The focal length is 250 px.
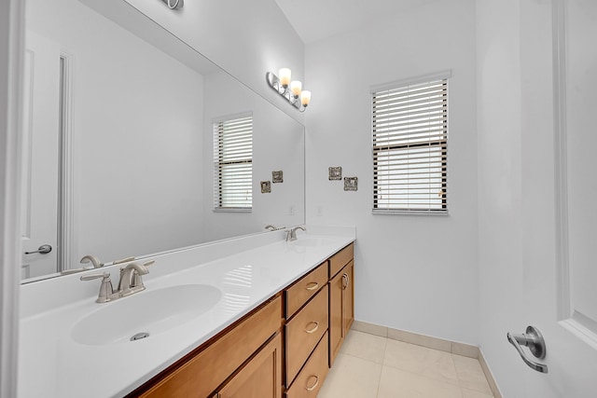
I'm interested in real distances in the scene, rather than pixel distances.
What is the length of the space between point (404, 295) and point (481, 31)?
78.4 inches

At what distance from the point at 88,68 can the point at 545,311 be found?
1.42m

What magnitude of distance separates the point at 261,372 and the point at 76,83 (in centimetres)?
117

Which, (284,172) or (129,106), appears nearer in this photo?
(129,106)

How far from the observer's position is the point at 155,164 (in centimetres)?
110

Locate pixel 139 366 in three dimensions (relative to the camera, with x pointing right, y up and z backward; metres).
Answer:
(-0.32, -0.34, -0.50)

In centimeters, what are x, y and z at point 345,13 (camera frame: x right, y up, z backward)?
(39, 156, -209)

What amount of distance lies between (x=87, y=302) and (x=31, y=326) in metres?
0.17

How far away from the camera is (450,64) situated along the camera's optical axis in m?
1.90

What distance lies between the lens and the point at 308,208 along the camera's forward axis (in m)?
2.43

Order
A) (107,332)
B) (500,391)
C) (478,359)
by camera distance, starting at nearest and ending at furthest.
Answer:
(107,332) → (500,391) → (478,359)

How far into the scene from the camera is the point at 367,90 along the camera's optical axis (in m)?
2.19

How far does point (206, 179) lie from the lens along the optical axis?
136 cm

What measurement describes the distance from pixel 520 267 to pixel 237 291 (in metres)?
1.26

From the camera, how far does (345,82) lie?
2.29 meters

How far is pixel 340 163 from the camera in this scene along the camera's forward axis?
2.28 m

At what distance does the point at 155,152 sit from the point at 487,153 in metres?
1.91

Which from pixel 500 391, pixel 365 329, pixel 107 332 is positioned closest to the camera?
pixel 107 332

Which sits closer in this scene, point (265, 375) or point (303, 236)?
point (265, 375)

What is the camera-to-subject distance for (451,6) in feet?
6.23

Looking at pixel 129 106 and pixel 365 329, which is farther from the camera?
pixel 365 329

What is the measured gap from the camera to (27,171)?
0.71 meters

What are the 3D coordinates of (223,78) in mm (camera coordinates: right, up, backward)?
(-449, 720, -1489)
